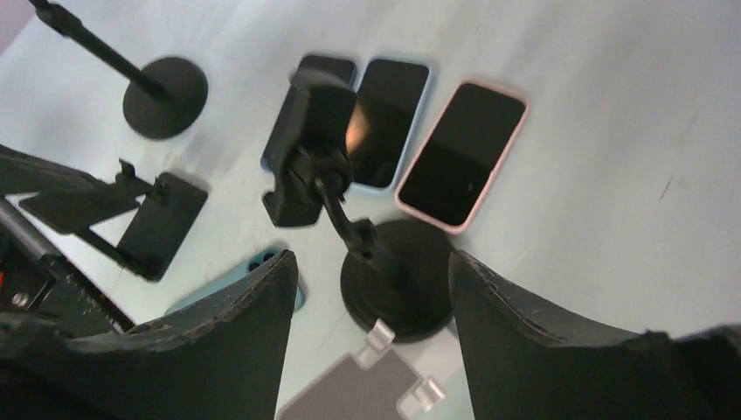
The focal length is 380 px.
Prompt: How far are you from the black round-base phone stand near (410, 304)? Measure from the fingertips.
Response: Around 188 mm

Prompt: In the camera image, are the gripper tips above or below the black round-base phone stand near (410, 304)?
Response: Above

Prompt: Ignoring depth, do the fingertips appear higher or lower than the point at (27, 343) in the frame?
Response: Higher

